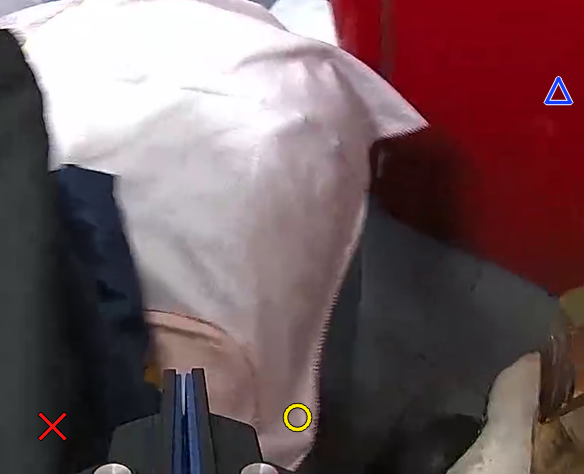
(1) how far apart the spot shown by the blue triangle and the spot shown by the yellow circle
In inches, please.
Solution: 19
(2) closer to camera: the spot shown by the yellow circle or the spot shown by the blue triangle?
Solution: spot shown by the yellow circle
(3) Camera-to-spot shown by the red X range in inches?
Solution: 5
